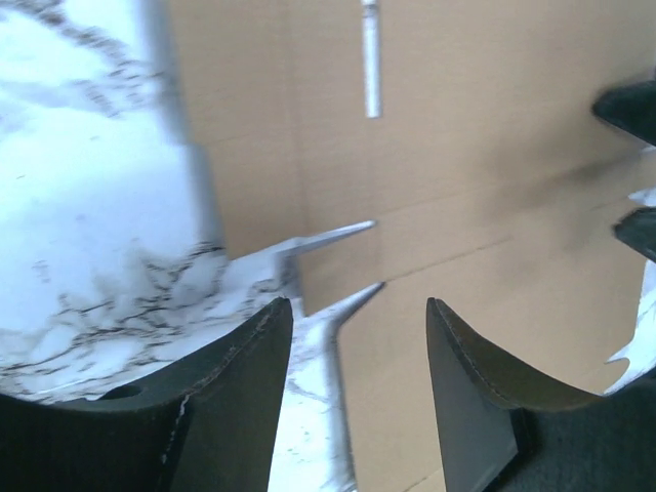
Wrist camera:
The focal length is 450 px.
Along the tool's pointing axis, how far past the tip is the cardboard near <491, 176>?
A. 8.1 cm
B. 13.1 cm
A.
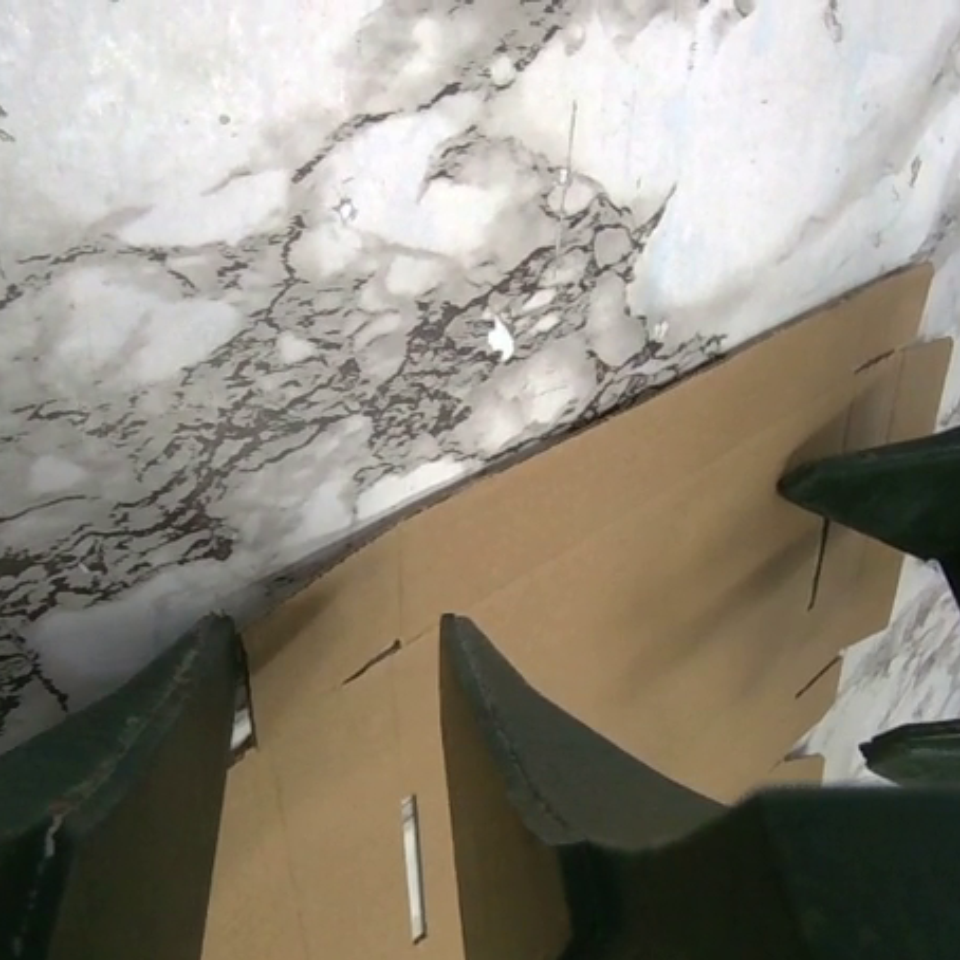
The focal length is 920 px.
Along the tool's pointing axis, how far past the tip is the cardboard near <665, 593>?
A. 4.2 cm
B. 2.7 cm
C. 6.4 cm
C.
